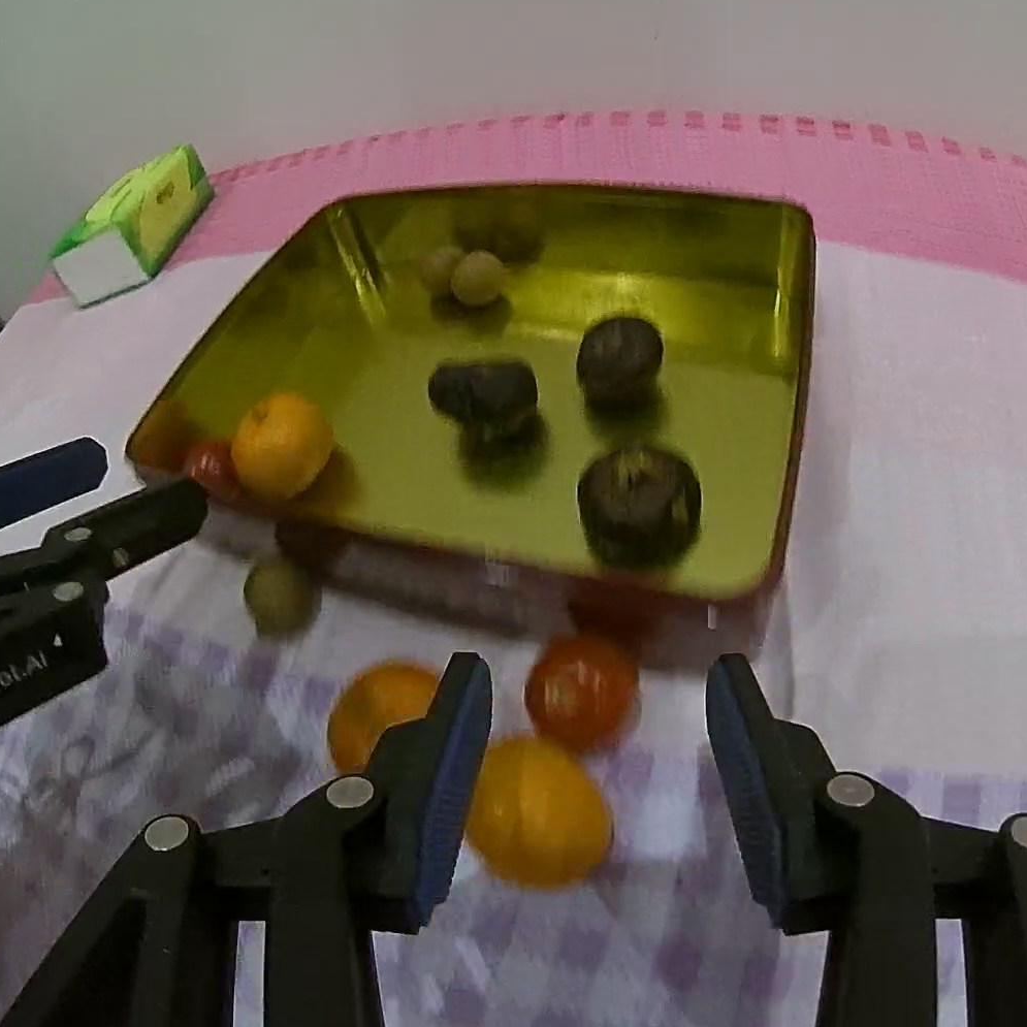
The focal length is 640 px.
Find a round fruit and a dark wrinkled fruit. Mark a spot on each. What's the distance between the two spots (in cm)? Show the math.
Round fruit: pixel (540, 824), depth: about 13.4 cm
Dark wrinkled fruit: pixel (638, 492), depth: about 18.9 cm
Offset across the image: about 8.2 cm
Depth offset = 18.9 - 13.4 = 5.5 cm
Total distance = sqrt(offset across the image^2 + depth offset^2) = sqrt(8.2^2 + 5.5^2) = 9.9 cm
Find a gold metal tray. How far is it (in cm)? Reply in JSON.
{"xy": [340, 325], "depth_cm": 29.4}
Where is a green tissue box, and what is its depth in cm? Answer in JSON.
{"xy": [133, 227], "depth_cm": 34.9}
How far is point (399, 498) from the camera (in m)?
0.229
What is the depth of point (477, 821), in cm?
13.8
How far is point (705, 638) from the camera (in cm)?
15.6
